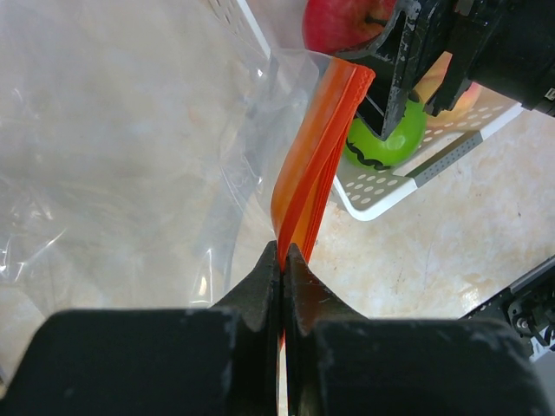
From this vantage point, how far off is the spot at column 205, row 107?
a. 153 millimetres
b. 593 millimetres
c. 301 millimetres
c
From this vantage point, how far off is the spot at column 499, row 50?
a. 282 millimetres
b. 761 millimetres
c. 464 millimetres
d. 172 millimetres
d
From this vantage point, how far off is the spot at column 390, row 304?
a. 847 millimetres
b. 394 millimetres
b
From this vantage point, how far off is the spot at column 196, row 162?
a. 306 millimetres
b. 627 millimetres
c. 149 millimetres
a
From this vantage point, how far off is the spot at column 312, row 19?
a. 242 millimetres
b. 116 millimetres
a
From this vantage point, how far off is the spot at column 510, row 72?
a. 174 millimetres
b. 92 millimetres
a
